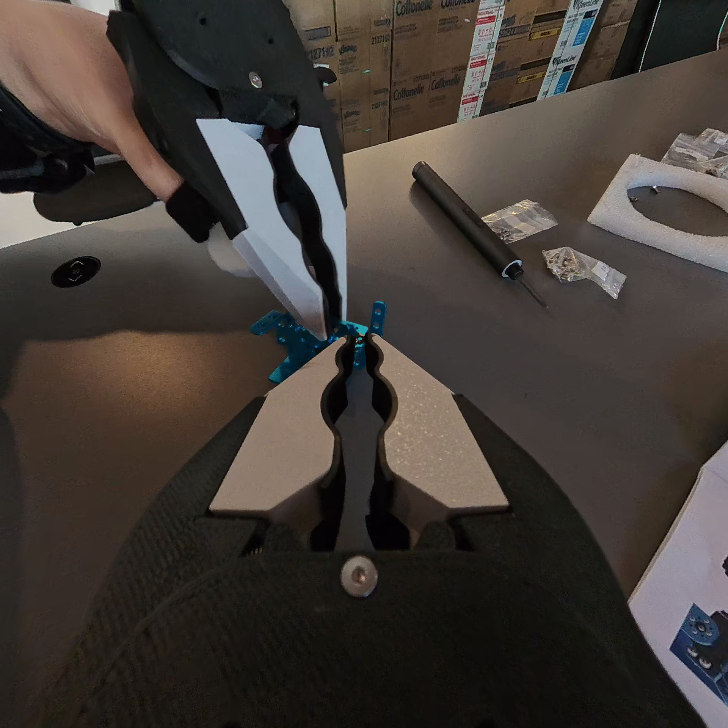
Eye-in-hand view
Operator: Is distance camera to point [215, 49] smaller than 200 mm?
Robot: Yes.
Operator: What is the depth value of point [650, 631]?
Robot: Approximately 12.2 cm.
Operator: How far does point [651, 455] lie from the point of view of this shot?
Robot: About 15.9 cm.
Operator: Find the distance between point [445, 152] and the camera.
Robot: Looks like 33.4 cm.
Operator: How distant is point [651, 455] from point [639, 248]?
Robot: It comes to 18.1 cm.
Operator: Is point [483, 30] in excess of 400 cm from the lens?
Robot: No.
